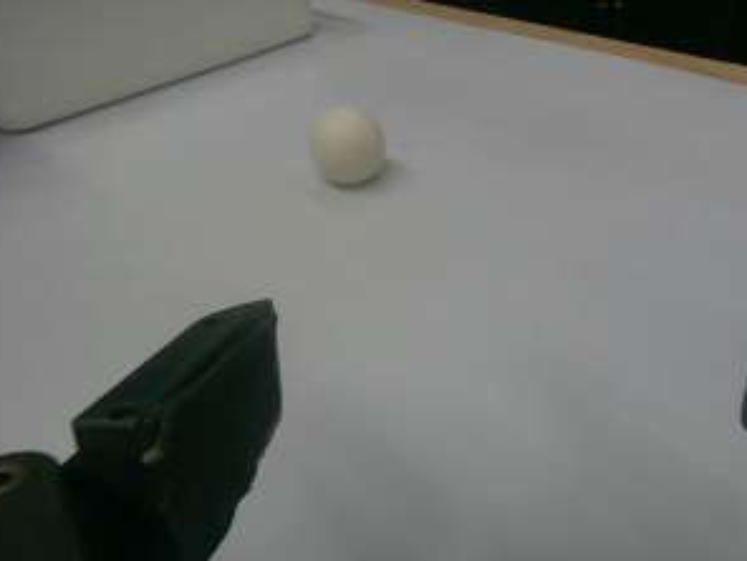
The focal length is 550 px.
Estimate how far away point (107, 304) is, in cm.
23.7
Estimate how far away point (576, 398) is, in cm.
19.7
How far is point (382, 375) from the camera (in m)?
0.206
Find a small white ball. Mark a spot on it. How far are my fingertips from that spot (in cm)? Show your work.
Where the fingertips would meet: at (499, 332), depth ~ 11.2 cm
Small white ball: at (347, 132), depth ~ 28.0 cm
Ahead = object depth - fingertip depth = 28.0 - 11.2 = 16.8 cm
Right of the fingertips ~ -6.4 cm
Down from the fingertips ~ -9.2 cm
Straight-line distance = sqrt(ahead**2 + right**2 + down**2) = sqrt(16.8**2 + (-6.4)**2 + (-9.2)**2) = 20.2 cm
